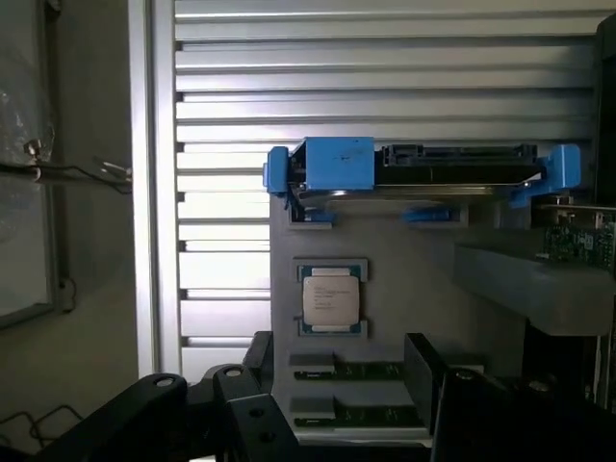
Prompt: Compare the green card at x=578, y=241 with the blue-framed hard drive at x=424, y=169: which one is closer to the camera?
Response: The blue-framed hard drive sits closer.

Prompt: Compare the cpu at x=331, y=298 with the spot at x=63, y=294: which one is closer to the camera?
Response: The cpu at x=331, y=298 sits closer.

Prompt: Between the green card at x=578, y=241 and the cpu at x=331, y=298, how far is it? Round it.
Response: Straight line: 17 centimeters.

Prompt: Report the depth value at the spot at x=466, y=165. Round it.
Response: 15 centimeters from the camera.

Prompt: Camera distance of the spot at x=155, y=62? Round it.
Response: Looks like 30 centimeters.

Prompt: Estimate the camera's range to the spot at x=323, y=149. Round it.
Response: Around 14 centimeters.

